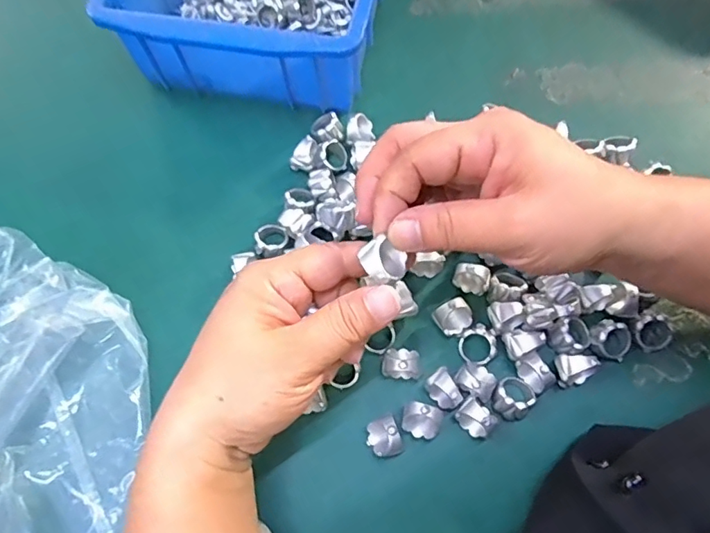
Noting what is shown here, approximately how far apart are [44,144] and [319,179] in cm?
22.0

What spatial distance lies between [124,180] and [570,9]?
361 mm

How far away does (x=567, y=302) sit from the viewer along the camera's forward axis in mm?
289

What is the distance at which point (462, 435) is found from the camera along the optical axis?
0.282 meters

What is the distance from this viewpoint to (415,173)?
21.6 centimetres

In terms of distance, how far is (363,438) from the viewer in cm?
28.3

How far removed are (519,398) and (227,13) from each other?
0.340 m

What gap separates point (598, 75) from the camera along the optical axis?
36.7 cm

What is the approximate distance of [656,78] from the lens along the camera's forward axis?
0.364 meters

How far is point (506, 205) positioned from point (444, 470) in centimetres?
15.5

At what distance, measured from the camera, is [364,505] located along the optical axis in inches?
10.58

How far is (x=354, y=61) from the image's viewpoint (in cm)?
34.1

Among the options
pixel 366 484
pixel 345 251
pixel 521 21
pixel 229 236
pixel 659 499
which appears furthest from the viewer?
pixel 521 21

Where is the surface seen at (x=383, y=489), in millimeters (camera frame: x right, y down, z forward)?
(15, 120, 272)

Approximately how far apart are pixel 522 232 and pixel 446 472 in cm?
14.7

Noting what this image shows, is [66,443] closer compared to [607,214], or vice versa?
[607,214]

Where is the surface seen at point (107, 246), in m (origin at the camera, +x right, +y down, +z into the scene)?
(-0.160, -0.013, 0.326)

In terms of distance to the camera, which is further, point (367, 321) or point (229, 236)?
point (229, 236)

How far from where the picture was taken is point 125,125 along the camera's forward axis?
15.17 inches

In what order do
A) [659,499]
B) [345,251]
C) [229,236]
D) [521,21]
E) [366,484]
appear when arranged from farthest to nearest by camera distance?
[521,21] → [229,236] → [366,484] → [345,251] → [659,499]

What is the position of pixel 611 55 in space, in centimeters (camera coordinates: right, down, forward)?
(18.9, -15.5, 37.2)

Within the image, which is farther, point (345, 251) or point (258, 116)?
point (258, 116)

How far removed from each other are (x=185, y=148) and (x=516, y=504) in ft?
1.028
